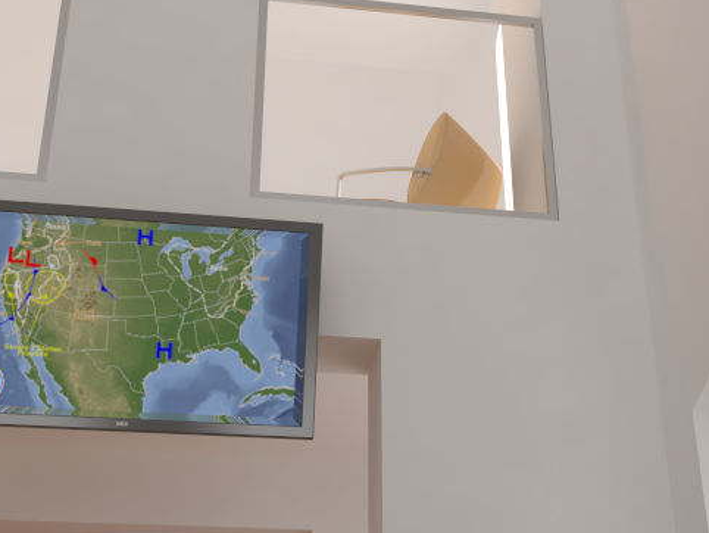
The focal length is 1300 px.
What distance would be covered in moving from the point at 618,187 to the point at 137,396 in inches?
88.7

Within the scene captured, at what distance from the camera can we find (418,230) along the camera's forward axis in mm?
5362

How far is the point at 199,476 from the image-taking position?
7.29 metres

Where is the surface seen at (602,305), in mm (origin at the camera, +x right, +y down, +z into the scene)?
(1018, 160, 5311)

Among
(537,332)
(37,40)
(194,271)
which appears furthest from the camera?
(37,40)

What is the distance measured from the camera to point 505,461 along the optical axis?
4924 mm

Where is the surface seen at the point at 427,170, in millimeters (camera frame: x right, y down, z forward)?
(311, -410, 5538)

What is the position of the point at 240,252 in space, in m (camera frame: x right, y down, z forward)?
(-0.43, -0.05, 4.93)

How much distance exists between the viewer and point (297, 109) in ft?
18.3

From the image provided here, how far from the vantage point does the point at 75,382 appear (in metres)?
4.74

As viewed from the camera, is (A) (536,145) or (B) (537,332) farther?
(A) (536,145)

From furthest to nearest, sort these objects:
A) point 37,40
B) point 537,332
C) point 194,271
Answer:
point 37,40 > point 537,332 > point 194,271

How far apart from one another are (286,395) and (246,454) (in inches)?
102

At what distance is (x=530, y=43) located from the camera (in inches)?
234

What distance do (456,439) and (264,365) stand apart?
0.78 m

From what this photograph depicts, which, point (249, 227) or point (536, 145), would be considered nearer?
point (249, 227)

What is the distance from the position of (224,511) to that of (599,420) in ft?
9.26

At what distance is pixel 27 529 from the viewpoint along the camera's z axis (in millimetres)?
7180

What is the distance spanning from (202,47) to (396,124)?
897 millimetres

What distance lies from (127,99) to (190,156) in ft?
1.24

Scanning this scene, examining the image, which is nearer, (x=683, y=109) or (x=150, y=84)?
(x=683, y=109)

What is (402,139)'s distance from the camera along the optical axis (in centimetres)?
559

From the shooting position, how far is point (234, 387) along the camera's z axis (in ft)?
15.8
